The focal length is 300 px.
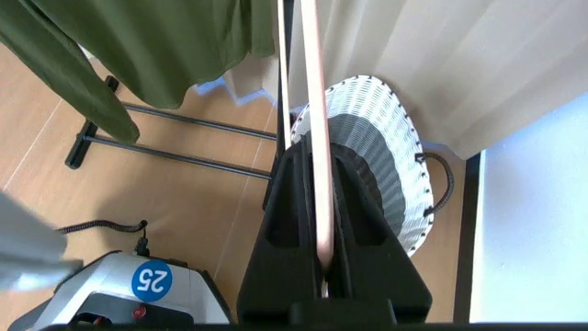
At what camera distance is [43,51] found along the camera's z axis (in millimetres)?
460

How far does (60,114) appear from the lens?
110.5cm

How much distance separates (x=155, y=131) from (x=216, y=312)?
70.5cm

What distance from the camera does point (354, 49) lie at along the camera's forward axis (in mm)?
776

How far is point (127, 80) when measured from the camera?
608mm

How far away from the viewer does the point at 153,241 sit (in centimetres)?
101.3

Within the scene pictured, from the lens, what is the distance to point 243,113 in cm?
114.6

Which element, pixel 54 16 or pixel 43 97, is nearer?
pixel 54 16

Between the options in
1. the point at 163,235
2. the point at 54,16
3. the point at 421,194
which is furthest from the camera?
the point at 163,235

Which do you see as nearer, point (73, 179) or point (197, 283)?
point (197, 283)

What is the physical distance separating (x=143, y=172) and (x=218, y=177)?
0.268 m

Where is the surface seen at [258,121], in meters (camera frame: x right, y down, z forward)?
(-0.126, -0.163, 1.142)

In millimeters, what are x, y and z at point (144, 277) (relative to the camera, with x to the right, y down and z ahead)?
(-345, 264, 694)

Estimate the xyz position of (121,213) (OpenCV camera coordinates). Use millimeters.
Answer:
(-592, 171, 1031)

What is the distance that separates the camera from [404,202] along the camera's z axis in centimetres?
73.0

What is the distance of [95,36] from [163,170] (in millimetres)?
641

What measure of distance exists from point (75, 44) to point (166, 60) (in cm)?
17.0

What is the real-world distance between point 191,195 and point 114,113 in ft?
1.562

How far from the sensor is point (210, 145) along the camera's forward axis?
43.65 inches

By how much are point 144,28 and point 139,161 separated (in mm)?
649

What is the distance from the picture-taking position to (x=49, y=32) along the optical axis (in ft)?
1.498

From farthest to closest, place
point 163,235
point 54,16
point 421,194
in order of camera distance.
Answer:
point 163,235, point 421,194, point 54,16

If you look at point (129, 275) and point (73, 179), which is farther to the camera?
point (73, 179)
